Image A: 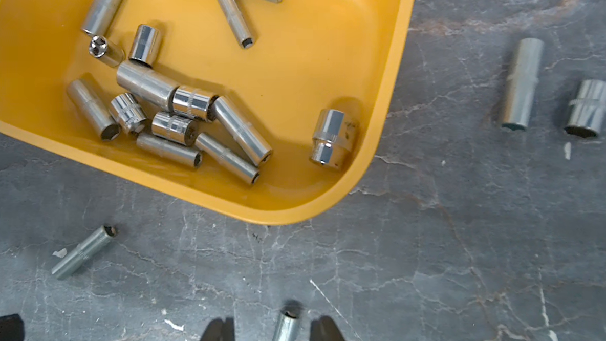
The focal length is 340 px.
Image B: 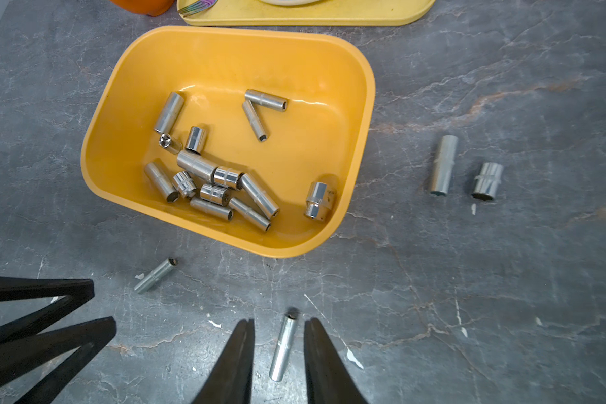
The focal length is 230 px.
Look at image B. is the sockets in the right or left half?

left

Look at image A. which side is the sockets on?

left

